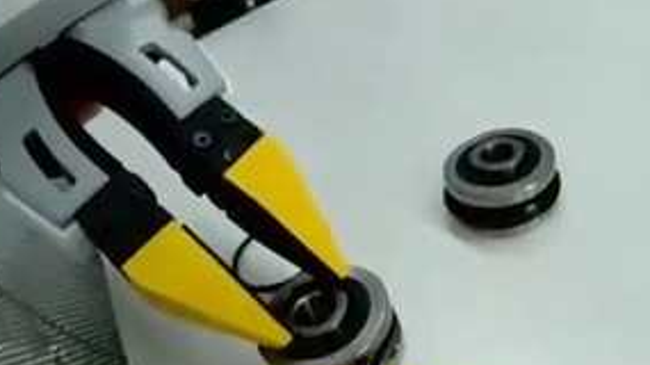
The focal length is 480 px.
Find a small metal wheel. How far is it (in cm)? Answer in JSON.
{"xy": [500, 179], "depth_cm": 16.0}
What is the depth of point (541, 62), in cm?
26.7
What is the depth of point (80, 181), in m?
0.119
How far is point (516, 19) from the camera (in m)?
0.337
